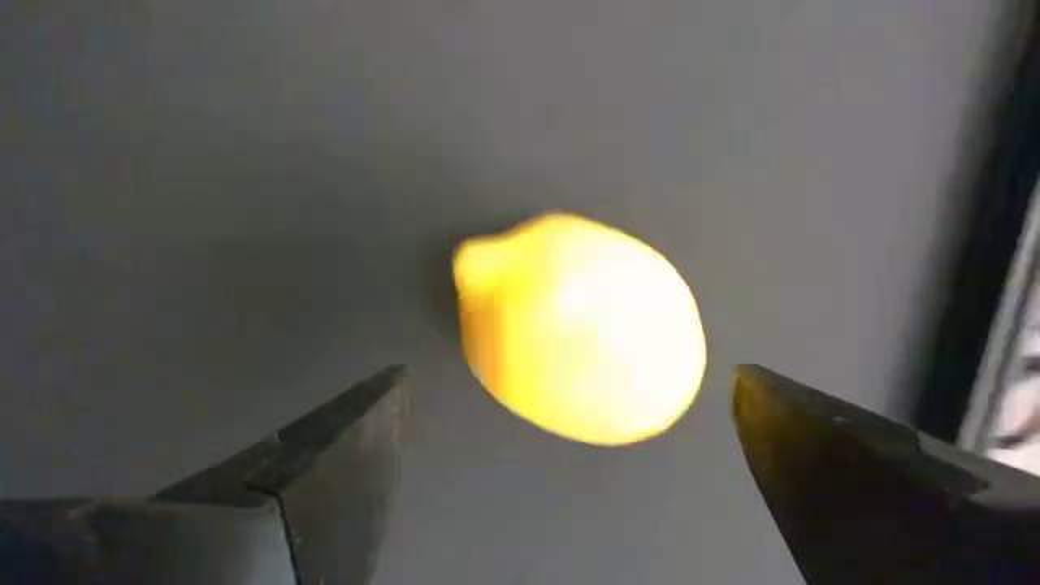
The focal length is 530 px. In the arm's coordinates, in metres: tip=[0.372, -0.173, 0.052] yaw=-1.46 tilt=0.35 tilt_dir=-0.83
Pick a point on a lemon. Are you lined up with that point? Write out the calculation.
Lemon: at (579, 317)
Going straight down, the gripper lands at: (561, 373)
Offset right in the image ≈ 0.004 m
Offset up in the image ≈ 0.012 m
Image right, in the arm's axes = (cos(yaw), sin(yaw)) = (cos(-1.46), sin(-1.46)) = (0.111, -0.994)
Image up, in the arm's axes = (-sin(yaw), cos(yaw)) = (0.994, 0.111)
Move = offset right × image right + offset up × image up = 0.004 × (0.111, -0.994) + 0.012 × (0.994, 0.111) = (0.012, -0.003) m
Target = tip + move = (0.372, -0.173) + (0.012, -0.003) = (0.384, -0.176) m
Length of the move = √(0.012² + (-0.003)²) = 0.012 m
Lined up (within 0.02 m)? 0.012 < 0.02, so yes
